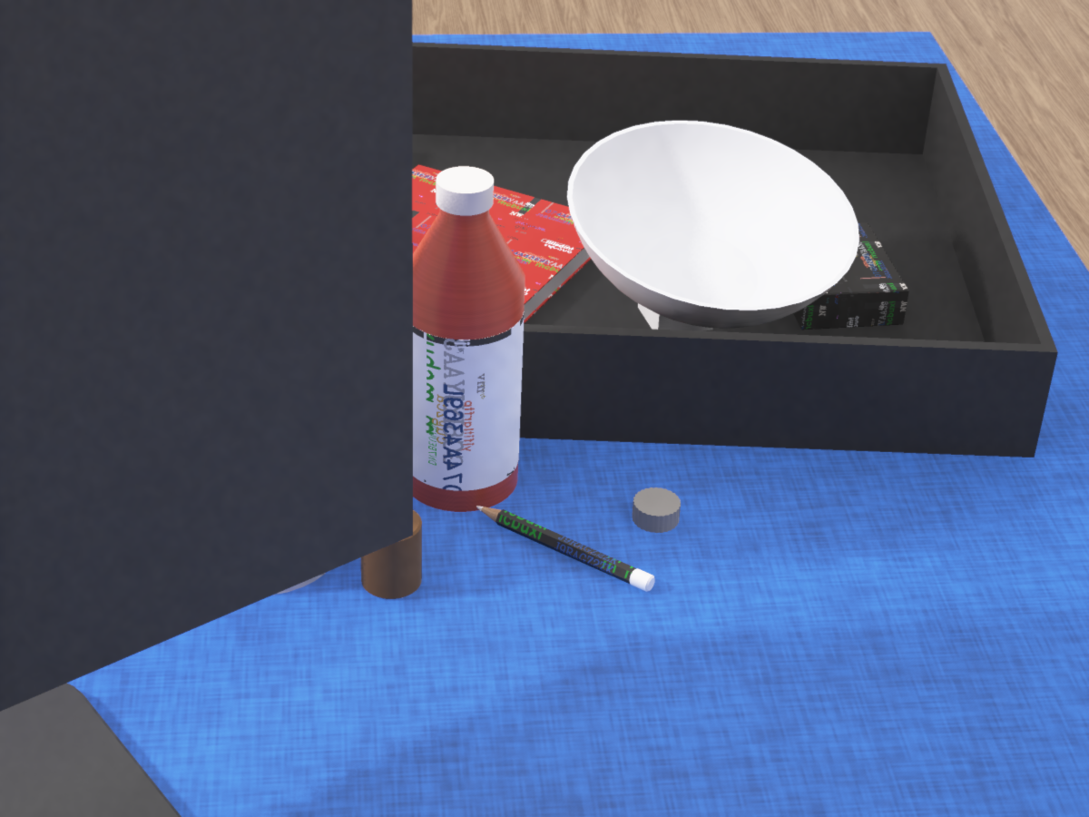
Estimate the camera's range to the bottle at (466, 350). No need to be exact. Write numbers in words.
one thousand fourteen millimetres
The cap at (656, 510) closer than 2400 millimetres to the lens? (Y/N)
Y
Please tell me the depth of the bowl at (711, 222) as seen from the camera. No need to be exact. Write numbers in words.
one thousand two hundred forty-nine millimetres
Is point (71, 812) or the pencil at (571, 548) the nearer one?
point (71, 812)
